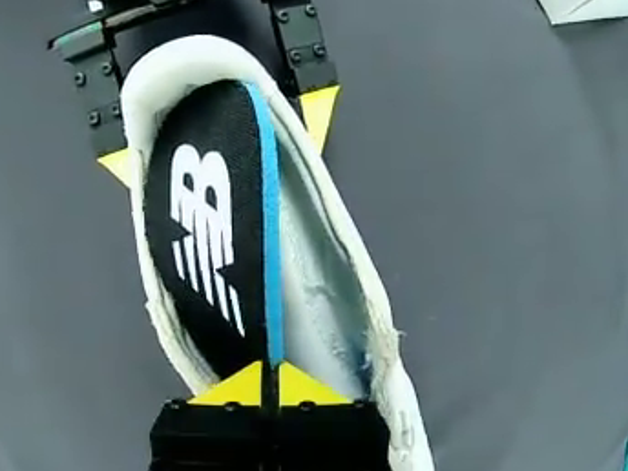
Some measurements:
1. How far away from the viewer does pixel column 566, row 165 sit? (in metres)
Approximately 0.23 metres.
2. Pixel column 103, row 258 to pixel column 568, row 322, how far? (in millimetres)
Approximately 326 millimetres.
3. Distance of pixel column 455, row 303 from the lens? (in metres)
Approximately 0.23 metres.
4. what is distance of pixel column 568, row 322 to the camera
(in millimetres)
Approximately 238 millimetres.
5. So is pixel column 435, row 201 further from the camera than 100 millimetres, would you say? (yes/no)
Yes.
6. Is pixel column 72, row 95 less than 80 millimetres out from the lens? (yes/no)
No.
